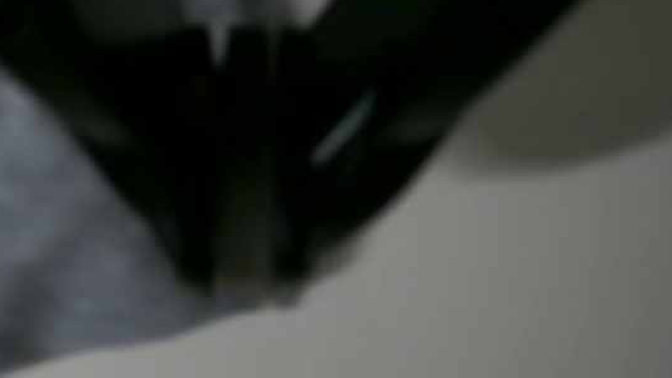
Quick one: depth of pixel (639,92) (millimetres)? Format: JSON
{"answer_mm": 154}
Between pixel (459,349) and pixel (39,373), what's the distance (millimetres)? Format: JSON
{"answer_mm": 109}
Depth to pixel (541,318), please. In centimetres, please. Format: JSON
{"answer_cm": 16.9}
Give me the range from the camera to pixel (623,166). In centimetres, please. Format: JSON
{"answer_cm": 15.9}
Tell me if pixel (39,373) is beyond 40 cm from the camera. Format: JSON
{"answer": false}
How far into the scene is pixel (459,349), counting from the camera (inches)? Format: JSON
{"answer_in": 6.7}
